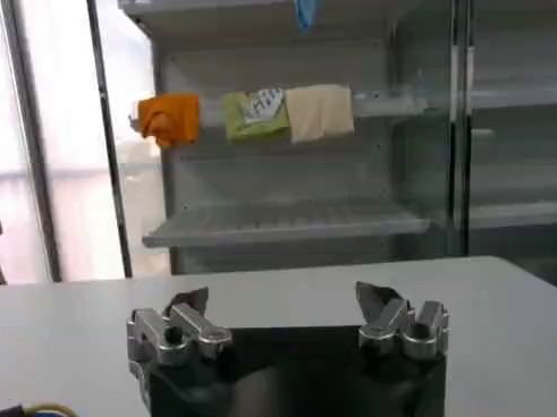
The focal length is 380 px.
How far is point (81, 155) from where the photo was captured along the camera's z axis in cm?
176.2

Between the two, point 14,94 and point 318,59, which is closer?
point 318,59

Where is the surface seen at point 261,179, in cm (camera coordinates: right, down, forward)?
(-7.0, -11.6, 152.1)

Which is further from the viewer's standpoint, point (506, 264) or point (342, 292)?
point (506, 264)

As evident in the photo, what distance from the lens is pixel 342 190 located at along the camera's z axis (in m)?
1.52

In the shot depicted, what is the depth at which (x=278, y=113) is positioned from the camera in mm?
1109

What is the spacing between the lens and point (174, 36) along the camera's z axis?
4.542ft

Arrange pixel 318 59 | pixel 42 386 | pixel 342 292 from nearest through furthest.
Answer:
pixel 42 386
pixel 342 292
pixel 318 59

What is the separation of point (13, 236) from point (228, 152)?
1251 millimetres

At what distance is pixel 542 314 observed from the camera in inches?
17.12

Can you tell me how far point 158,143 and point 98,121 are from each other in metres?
0.79

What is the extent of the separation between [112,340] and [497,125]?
151.4 cm

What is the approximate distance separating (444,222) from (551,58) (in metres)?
0.84

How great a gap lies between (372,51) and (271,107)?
0.59 m

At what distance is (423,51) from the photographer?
1.16 metres

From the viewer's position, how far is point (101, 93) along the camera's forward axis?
100.4cm

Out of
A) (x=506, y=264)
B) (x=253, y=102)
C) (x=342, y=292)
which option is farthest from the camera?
(x=253, y=102)

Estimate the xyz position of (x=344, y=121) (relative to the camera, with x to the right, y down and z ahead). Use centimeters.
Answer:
(19.3, -25.5, 111.3)

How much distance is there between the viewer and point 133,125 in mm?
1166

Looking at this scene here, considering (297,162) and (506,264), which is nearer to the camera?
(506,264)

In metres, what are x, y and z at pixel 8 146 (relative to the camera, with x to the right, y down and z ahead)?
(-1.301, -0.297, 1.786)

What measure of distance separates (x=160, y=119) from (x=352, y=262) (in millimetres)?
915

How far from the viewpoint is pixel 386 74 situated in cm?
146.6
